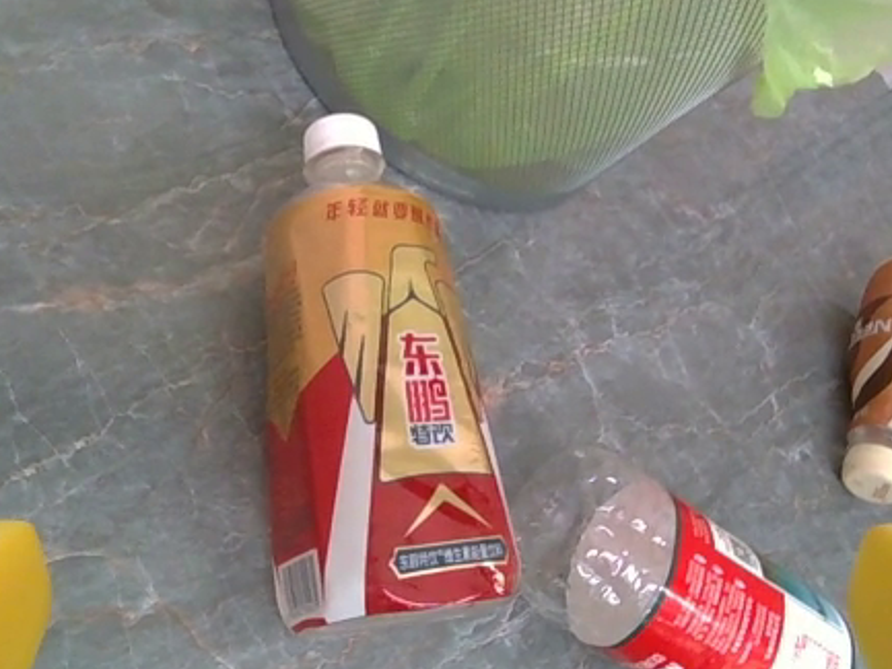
Centering the tool tip on the red-and-gold labelled bottle @ 386,484 calls for a sideways translation of 2 cm left.
Looking down the gripper's axis, the fingertips are behind the red-and-gold labelled bottle @ 386,484 by 11 cm.
